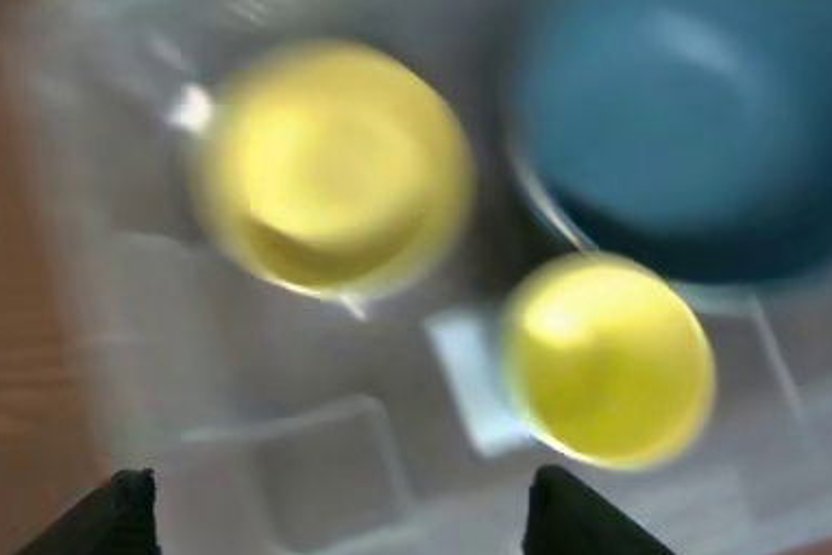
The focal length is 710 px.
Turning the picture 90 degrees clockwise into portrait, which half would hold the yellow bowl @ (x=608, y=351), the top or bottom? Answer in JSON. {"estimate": "bottom"}
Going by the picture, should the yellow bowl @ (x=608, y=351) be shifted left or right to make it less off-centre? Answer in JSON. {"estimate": "left"}
